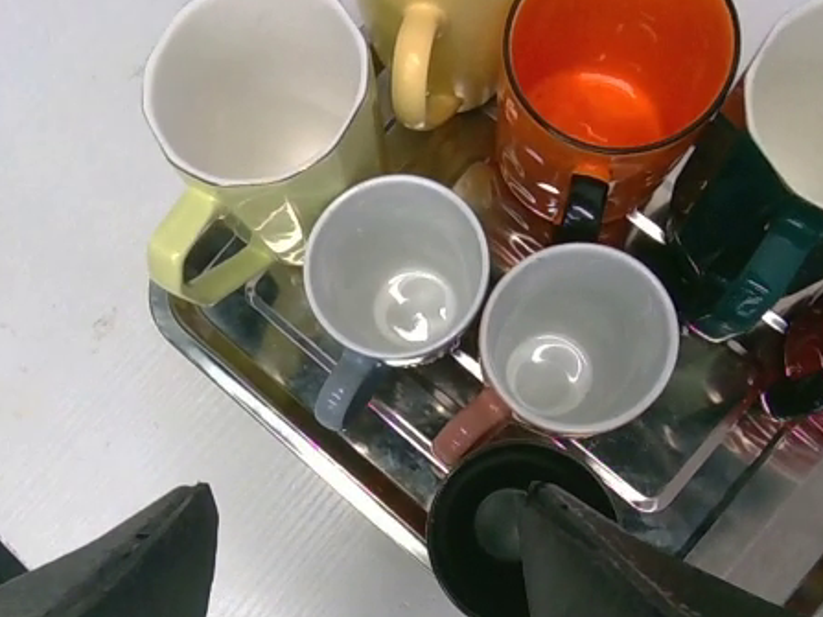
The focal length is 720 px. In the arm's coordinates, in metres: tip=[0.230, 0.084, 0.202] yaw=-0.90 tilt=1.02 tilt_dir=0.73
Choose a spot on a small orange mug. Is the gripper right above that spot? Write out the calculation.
Small orange mug: at (619, 52)
Where the gripper would land: (412, 508)
Offset right in the picture: about 0.097 m
Offset up in the picture: about 0.204 m
Picture right, in the arm's axes = (cos(yaw), sin(yaw)) = (cos(-0.90), sin(-0.90)) = (0.622, -0.783)
Picture up, in the arm's axes = (-sin(yaw), cos(yaw)) = (0.783, 0.622)
Move = offset right * picture right + offset up * picture up = 0.097 * (0.622, -0.783) + 0.204 * (0.783, 0.622) = (0.220, 0.051) m
New position = tip + move = (0.230, 0.084) + (0.220, 0.051) = (0.450, 0.135) m
Length of the move = sqrt(0.220^2 + 0.051^2) = 0.226 m
Lined up (within 0.02 m)? 0.226 >= 0.02, so no
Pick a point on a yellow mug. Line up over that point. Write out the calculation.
Yellow mug: at (258, 85)
Where the gripper would land: (412, 508)
Offset right in the picture: about -0.058 m
Offset up in the picture: about 0.170 m
Picture right, in the arm's axes = (cos(yaw), sin(yaw)) = (cos(-0.90), sin(-0.90)) = (0.622, -0.783)
Picture up, in the arm's axes = (-sin(yaw), cos(yaw)) = (0.783, 0.622)
Move = offset right * picture right + offset up * picture up = -0.058 * (0.622, -0.783) + 0.170 * (0.783, 0.622) = (0.097, 0.151) m
New position = tip + move = (0.230, 0.084) + (0.097, 0.151) = (0.327, 0.235) m
Length of the move = sqrt(0.097^2 + 0.151^2) = 0.179 m
Lined up before the move (within 0.02 m)? 0.179 >= 0.02, so no
